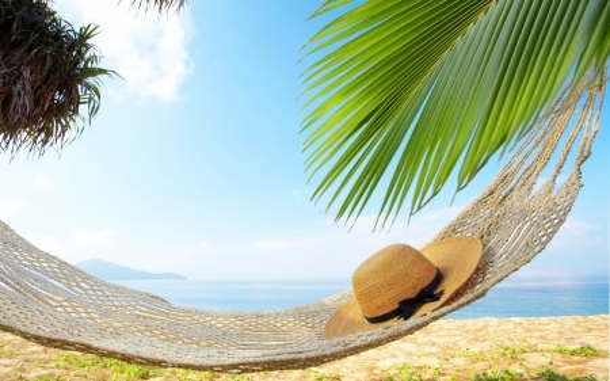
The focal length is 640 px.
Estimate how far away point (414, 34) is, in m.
0.686
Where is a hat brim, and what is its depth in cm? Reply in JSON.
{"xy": [453, 279], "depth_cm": 129.6}
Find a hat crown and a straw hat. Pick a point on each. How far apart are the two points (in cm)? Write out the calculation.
Hat crown: at (391, 278), depth ≈ 135.2 cm
Straw hat: at (404, 284), depth ≈ 134.0 cm
Difference in the image plane ≈ 2.9 cm
Depth difference = 135.2 − 134.0 = 1.2 cm
Straight-line distance = √(difference in the image plane² + depth difference²) = √(2.9² + 1.2²) = 3.1 cm
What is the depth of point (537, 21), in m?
0.588
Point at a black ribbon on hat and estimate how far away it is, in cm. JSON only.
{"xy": [412, 303], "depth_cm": 131.9}
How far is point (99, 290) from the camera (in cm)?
138.0
